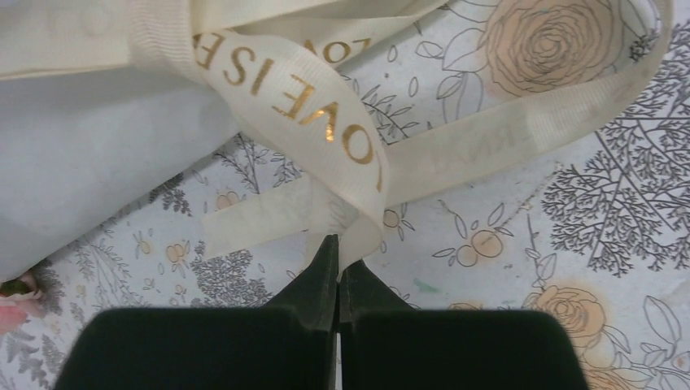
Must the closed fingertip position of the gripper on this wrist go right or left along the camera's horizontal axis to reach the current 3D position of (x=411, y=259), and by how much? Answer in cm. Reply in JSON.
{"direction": "right", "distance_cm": 3.2}

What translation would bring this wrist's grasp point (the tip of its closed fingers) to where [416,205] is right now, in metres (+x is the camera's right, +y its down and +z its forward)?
(0.032, -0.016, 0.002)

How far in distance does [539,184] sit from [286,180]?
0.110m

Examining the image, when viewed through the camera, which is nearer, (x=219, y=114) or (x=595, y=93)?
(x=595, y=93)

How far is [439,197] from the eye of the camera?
14.7cm

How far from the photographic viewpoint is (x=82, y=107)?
0.144 m

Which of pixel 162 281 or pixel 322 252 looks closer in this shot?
pixel 322 252

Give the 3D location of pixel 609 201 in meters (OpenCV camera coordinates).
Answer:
(0.094, 0.001, 0.124)

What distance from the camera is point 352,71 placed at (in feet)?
0.478

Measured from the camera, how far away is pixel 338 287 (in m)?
0.095

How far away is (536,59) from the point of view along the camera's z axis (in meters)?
0.121

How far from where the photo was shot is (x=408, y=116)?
14.3cm

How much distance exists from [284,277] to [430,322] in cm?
16.6

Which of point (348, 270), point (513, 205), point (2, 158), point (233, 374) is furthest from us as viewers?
point (2, 158)

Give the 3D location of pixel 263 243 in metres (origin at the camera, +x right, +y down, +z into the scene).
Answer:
(-0.045, 0.024, 0.189)

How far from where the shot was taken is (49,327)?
30.6 centimetres

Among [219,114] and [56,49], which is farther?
[219,114]

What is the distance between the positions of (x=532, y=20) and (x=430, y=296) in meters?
0.117

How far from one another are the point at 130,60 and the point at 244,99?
0.043 metres

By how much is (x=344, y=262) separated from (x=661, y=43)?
0.393 ft

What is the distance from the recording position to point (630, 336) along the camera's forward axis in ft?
0.438

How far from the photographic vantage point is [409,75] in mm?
138

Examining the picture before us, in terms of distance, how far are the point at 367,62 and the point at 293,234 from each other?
90mm

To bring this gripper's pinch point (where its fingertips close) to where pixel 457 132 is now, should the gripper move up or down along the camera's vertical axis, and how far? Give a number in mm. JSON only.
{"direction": "up", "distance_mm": 45}

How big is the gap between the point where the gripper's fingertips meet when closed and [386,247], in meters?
0.025

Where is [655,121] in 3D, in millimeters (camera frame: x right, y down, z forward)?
(101, -25, 113)

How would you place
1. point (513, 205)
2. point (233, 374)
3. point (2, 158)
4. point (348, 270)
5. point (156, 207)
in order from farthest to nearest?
point (156, 207)
point (2, 158)
point (513, 205)
point (348, 270)
point (233, 374)
